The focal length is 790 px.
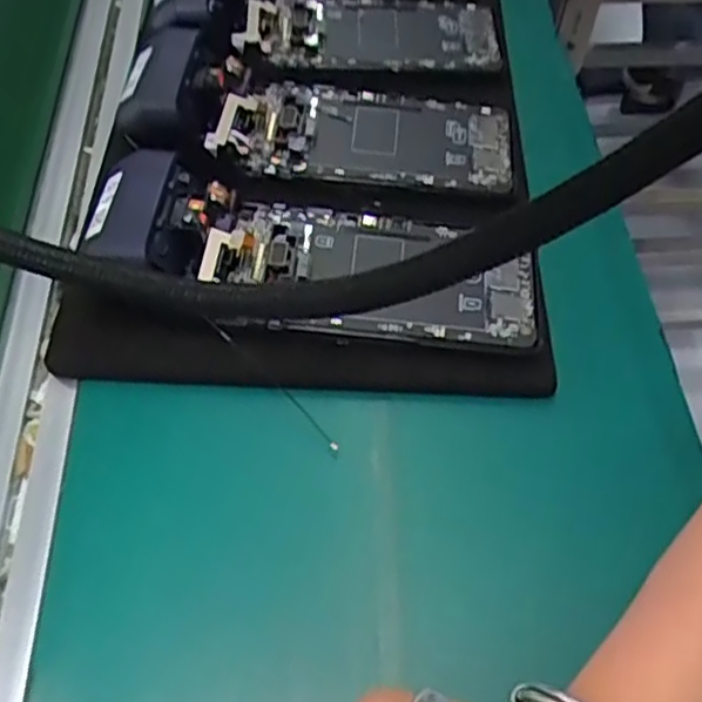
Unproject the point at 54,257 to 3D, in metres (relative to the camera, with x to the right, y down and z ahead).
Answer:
(-0.048, -0.015, 0.126)

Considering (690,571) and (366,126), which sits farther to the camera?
(366,126)

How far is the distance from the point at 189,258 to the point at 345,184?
0.377ft

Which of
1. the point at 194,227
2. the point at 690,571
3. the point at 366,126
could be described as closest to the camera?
the point at 690,571

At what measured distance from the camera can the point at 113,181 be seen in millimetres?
395

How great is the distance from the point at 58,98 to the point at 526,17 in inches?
14.21

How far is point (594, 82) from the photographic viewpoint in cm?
155.4

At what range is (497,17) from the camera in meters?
0.61

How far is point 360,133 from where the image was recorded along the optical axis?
0.48 metres

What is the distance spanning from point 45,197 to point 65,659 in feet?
0.92

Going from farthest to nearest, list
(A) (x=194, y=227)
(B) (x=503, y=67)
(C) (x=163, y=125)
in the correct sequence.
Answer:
(B) (x=503, y=67)
(C) (x=163, y=125)
(A) (x=194, y=227)

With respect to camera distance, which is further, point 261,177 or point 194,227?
point 261,177

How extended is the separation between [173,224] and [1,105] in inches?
10.19

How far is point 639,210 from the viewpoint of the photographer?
4.190ft

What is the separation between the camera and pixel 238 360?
1.267 ft

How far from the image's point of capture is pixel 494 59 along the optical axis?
0.54 meters

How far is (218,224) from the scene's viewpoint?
404 millimetres

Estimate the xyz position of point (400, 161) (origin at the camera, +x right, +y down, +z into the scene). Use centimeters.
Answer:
(3.0, -11.3, 46.9)

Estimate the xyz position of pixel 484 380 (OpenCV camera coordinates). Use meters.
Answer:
(0.065, 0.015, 0.390)

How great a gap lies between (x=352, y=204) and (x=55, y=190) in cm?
18.5

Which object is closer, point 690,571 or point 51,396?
point 690,571

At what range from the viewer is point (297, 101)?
488 millimetres

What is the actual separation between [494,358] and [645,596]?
13.2 centimetres
